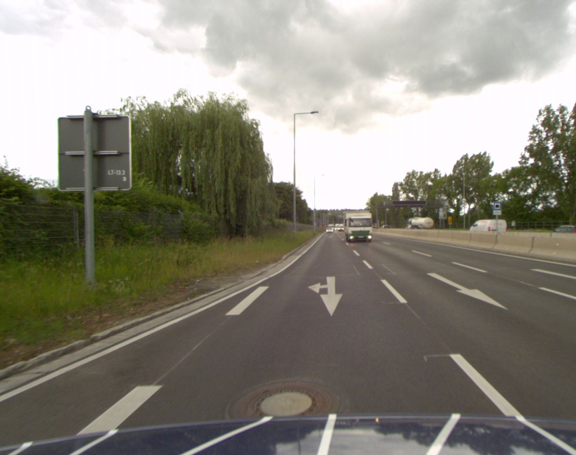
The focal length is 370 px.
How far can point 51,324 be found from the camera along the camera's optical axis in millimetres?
6545

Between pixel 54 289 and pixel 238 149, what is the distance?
57.2 ft

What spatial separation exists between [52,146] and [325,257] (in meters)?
12.4

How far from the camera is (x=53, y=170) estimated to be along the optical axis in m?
9.32

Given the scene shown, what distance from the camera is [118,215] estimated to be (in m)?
14.0

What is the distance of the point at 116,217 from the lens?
45.4ft

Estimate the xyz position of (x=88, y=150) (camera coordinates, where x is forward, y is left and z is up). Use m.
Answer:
(9.09, 4.48, 1.76)

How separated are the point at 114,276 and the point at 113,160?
2.97 metres

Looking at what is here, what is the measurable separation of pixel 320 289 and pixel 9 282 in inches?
259

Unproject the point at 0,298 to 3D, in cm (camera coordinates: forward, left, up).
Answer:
(717, 500, -127)

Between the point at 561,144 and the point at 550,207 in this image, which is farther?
the point at 550,207

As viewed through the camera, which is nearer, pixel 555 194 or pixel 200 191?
pixel 200 191

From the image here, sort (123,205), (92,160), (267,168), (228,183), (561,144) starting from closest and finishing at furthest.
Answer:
(92,160) → (123,205) → (228,183) → (267,168) → (561,144)

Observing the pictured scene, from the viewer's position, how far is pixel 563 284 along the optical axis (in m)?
8.14

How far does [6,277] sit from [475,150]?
79.4 metres

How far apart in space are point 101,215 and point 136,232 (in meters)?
1.65

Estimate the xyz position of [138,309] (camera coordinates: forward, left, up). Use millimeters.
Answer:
(8063, 3029, -1712)

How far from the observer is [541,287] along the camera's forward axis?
792 cm

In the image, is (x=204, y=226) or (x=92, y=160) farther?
(x=204, y=226)

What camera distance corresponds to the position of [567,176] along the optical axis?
46176 millimetres

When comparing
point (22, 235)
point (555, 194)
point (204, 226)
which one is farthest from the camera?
point (555, 194)

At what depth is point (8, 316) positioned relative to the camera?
6668mm

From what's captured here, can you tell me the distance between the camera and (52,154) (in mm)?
9277
